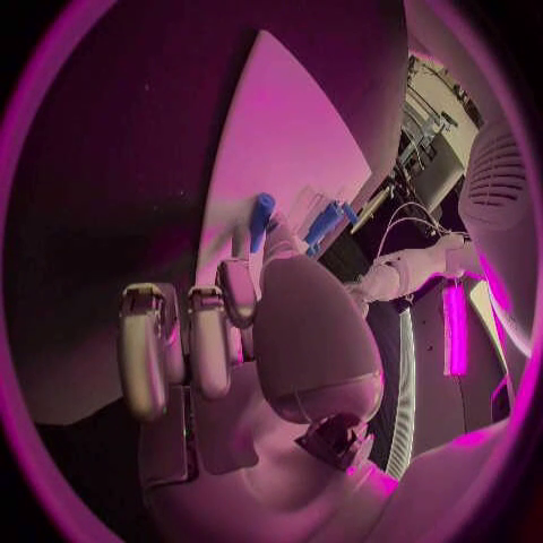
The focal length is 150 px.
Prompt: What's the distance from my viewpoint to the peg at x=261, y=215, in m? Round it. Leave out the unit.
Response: 0.12

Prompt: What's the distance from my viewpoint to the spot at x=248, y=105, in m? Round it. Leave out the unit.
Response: 0.06

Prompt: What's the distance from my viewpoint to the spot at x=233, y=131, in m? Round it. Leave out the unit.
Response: 0.07

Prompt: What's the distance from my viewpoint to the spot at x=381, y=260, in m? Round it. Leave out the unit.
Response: 0.38

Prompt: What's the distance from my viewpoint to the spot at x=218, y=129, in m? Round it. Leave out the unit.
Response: 0.06

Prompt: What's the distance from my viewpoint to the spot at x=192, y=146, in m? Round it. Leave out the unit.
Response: 0.06

